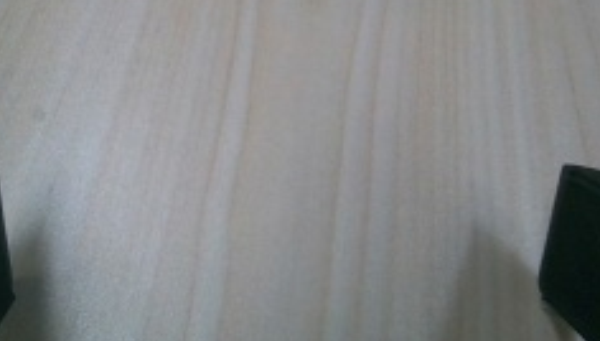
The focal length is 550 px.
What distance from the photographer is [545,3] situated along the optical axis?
0.138m

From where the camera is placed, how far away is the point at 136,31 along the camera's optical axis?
0.119 m

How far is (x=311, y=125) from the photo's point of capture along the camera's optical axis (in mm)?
115

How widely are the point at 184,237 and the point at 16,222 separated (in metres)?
0.032

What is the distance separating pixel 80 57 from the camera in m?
0.115

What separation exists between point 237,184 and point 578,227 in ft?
0.188

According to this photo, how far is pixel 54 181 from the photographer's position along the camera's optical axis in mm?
102

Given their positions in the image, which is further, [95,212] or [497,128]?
[497,128]

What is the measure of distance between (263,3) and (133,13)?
0.030 m

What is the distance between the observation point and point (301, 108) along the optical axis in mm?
117

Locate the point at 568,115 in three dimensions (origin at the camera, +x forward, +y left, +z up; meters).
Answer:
(0.125, -0.056, 0.012)

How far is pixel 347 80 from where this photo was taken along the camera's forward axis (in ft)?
0.398

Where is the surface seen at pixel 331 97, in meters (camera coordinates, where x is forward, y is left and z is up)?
(0.119, -0.006, 0.015)

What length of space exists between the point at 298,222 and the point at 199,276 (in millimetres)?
21

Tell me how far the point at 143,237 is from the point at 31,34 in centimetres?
5.5

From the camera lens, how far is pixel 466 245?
10.9 cm

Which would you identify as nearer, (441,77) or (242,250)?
(242,250)

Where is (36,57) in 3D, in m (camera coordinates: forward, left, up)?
(0.113, 0.057, 0.025)

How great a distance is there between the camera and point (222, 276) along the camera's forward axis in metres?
0.100

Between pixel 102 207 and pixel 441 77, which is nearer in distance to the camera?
pixel 102 207
